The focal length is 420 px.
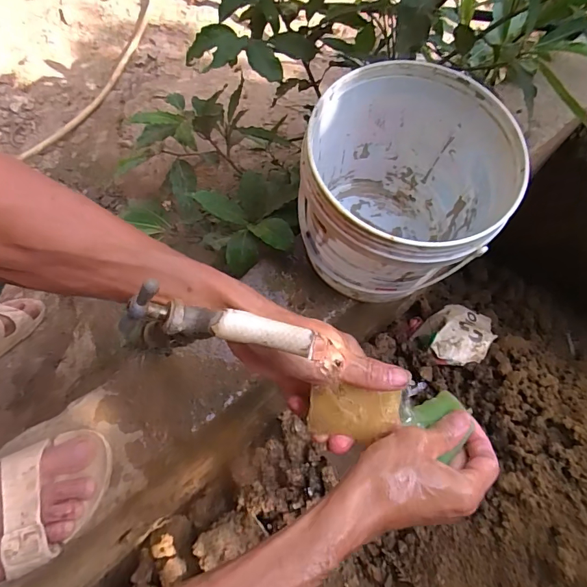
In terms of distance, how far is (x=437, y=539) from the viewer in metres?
0.669

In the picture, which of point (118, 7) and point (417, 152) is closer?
point (417, 152)

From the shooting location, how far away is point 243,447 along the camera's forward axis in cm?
82.9

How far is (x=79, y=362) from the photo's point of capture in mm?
747

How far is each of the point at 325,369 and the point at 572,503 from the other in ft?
1.849

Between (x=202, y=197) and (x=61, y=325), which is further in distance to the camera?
(x=61, y=325)

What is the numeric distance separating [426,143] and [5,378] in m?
0.773

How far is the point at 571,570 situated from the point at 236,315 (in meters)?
0.595

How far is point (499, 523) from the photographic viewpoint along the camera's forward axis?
64.2 cm

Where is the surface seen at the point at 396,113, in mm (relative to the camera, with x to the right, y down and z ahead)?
(107, -188, 439)

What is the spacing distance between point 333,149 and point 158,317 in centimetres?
30.5

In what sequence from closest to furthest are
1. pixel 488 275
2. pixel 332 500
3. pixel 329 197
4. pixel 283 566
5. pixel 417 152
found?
pixel 283 566, pixel 332 500, pixel 329 197, pixel 417 152, pixel 488 275

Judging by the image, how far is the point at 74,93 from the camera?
3.725 ft

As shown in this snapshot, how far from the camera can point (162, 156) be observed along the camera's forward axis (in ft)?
3.202

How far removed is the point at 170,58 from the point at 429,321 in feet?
3.157

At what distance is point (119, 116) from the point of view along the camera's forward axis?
3.605 feet

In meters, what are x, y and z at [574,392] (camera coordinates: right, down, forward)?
(0.517, 0.182, 0.775)

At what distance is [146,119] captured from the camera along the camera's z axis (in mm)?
545

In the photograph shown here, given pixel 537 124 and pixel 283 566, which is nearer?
pixel 283 566

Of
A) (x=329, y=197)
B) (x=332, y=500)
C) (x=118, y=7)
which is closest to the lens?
(x=332, y=500)

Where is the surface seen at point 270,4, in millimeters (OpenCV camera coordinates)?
(-29, -362, 527)

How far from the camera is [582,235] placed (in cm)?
82.8

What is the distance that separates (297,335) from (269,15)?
488mm
